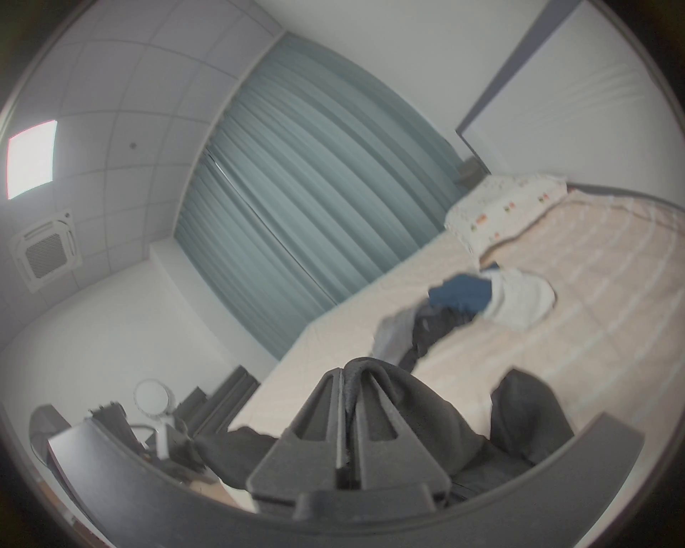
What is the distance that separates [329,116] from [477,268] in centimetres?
161.3

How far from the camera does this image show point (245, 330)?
2655 mm

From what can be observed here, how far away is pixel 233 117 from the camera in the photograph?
57.49 inches

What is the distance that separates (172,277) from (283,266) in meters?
1.914

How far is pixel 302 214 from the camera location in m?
1.669

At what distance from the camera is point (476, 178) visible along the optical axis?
3.179 ft

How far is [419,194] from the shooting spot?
4.371ft

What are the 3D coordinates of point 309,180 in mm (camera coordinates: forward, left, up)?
(1530, 296, 837)

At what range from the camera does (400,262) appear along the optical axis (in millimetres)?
1573

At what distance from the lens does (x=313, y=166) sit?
1471mm

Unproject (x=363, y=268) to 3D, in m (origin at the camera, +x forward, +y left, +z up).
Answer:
(1.696, -0.194, 0.056)

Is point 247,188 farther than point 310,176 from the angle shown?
Yes

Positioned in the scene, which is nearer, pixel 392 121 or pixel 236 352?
pixel 392 121

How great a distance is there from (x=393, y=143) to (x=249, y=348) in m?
3.122

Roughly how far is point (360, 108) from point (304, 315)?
213.8 centimetres

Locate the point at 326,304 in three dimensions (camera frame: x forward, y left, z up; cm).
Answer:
(196.0, 16.7, -31.6)

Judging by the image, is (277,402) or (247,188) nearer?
(277,402)

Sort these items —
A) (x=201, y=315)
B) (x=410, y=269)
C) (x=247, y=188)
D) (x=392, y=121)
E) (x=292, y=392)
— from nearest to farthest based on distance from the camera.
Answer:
1. (x=292, y=392)
2. (x=410, y=269)
3. (x=392, y=121)
4. (x=247, y=188)
5. (x=201, y=315)

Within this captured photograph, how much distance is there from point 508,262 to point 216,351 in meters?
3.320

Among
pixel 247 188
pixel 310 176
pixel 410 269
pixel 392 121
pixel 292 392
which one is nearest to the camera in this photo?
pixel 292 392

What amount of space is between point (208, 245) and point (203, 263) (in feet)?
1.227

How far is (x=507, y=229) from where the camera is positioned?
0.470 meters

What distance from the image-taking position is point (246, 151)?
1.579 m
